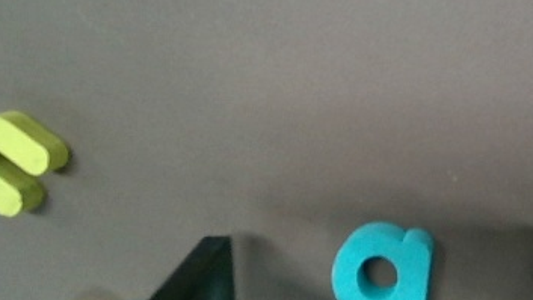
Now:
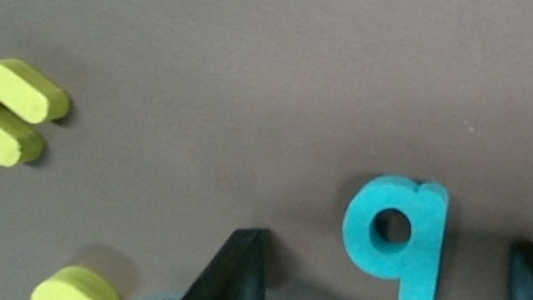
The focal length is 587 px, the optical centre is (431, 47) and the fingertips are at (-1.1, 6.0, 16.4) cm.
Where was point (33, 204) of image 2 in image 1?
[35, 250]
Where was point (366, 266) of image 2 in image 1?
out of view
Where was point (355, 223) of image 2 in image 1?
[344, 269]
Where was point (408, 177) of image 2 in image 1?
[396, 223]
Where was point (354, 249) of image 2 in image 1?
[342, 294]
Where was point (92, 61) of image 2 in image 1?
[91, 111]
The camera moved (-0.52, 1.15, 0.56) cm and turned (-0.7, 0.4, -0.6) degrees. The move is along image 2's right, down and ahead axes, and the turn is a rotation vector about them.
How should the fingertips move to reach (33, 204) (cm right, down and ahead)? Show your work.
Match in image 1: (35, 250)
Lens distortion: small
Corrected for the turn = (35, 250) rotated by (0.7, -0.4, 0.6) degrees = (29, 239)
Shift in y = 239 - 204 = 35 px
Pixels from centre = 239 - 47 = 192 px
Depth = (focal length * move down - pixels from centre * move ahead) / shift = (587 * 1.15 - 192 * 0.56) / 35 = (675.05 - 107.52) / 35 = 567.53 / 35 = 16.2 cm
Right of the camera = (x - centre x) * depth / focal length = (33 - 431) * 16.2 / 587 = -11.0 cm
Down from the camera = (y - centre y) * depth / focal length = (204 - 47) * 16.2 / 587 = 4.3 cm
From the fingertips = (right, down, depth) - fingertips = (-11.0, 4.3, 16.2) - (-1.1, 6.0, 16.4) = (-9.9, -1.7, -0.2) cm
Would closing now pinch that exact spot? no
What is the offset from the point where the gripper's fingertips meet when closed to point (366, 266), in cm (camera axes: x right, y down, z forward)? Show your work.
Match in image 1: out of view, so can't triangulate
Depth ≈ 14.5 cm
Right of the camera = (x - centre x) * depth / focal length = (366 - 431) * 14.5 / 587 = -1.6 cm
Down from the camera = (y - centre y) * depth / focal length = (266 - 47) * 14.5 / 587 = 5.4 cm
From the fingertips = (right, down, depth) - fingertips = (-1.6, 5.4, 14.5) - (-1.1, 6.0, 16.4) = (-0.5, -0.6, -1.9) cm
Would closing now pinch that exact spot? yes
